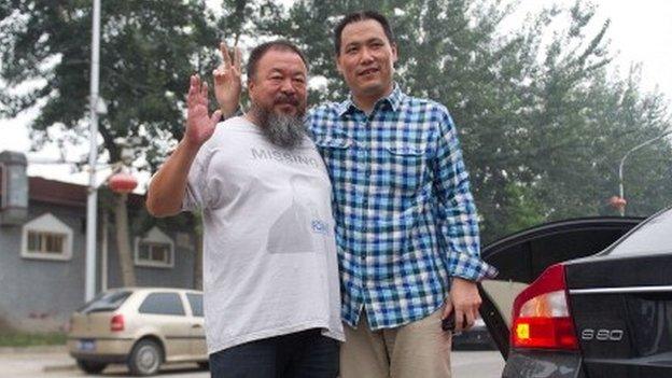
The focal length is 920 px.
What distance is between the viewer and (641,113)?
3825cm

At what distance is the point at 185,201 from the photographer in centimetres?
271

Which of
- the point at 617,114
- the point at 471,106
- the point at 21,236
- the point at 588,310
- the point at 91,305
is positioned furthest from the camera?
the point at 617,114

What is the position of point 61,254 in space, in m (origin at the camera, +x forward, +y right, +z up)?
(23.25, -6.96, -1.67)

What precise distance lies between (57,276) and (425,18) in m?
12.2

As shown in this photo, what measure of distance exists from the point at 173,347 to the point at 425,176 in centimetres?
1191

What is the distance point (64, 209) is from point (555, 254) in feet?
68.2

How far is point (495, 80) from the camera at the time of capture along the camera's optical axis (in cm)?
2786

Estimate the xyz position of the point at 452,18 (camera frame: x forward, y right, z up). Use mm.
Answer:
(26297, 3355, 4886)

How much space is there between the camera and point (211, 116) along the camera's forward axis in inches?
105

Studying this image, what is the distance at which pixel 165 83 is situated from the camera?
2277 centimetres

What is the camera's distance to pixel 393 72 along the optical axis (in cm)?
313

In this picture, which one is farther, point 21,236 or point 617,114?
point 617,114

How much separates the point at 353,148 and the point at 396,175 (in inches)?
7.3

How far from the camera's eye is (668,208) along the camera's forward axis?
3.17 meters

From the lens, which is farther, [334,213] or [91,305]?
[91,305]

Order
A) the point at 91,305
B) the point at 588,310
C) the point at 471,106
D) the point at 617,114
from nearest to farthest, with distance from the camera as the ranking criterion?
1. the point at 588,310
2. the point at 91,305
3. the point at 471,106
4. the point at 617,114

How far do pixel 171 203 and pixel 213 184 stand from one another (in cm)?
14

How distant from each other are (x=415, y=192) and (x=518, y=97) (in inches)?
1054

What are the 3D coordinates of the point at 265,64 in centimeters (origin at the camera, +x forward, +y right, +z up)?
(288, -22, 39)

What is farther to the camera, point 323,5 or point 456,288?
point 323,5

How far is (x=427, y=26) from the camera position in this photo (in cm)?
2584

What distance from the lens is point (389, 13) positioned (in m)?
23.2
